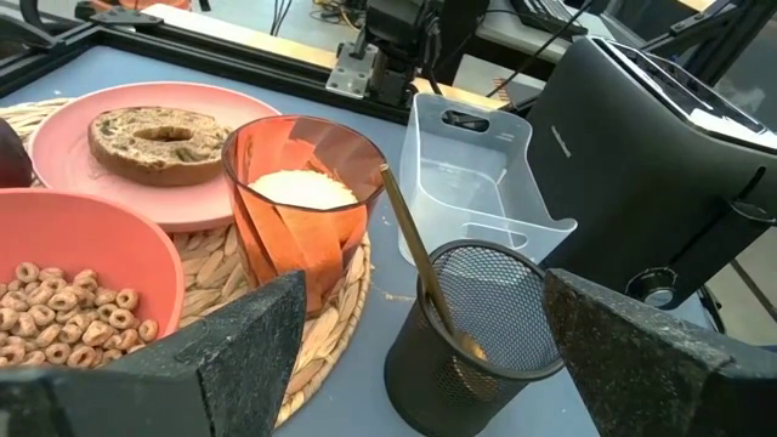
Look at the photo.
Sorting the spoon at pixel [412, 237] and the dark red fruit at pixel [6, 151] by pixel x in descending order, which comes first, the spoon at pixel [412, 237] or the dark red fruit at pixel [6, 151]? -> the spoon
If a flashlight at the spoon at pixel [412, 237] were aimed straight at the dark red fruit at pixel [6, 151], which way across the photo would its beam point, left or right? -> left
